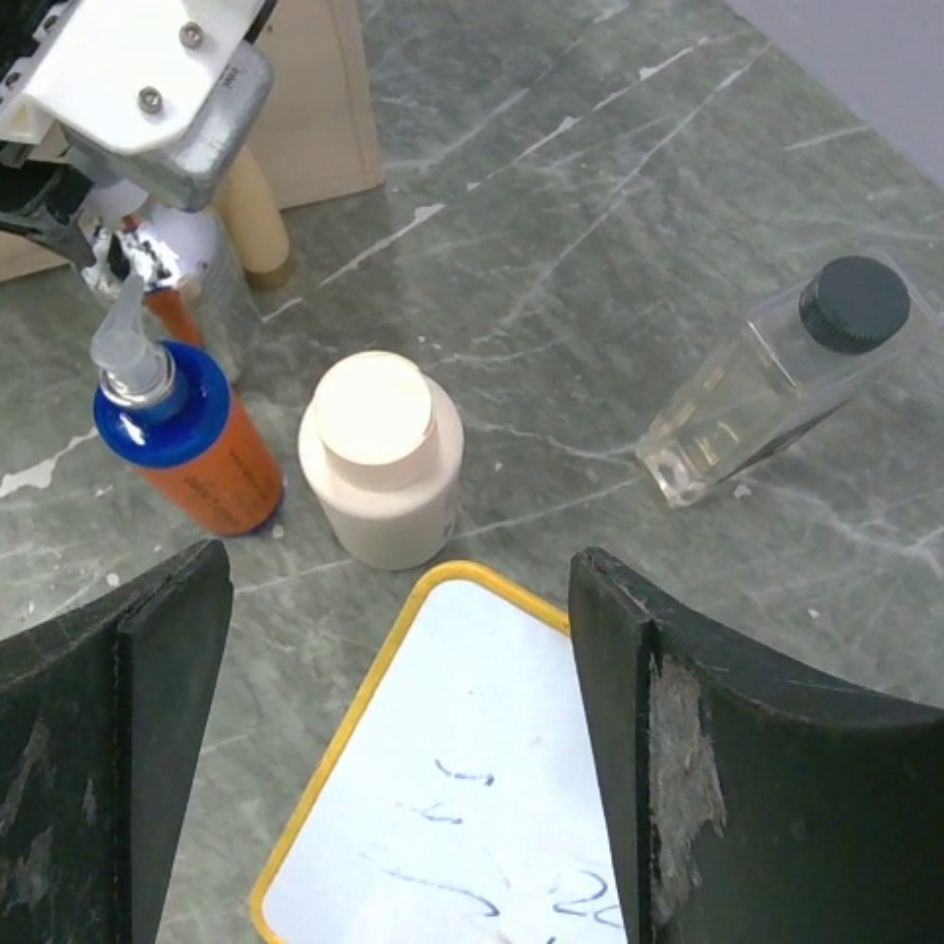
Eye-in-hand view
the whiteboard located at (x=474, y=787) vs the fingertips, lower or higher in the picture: Lower.
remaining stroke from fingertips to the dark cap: 14.4 cm.
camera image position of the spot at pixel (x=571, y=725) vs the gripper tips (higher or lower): Lower.
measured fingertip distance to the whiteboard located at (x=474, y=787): 19.1 cm.
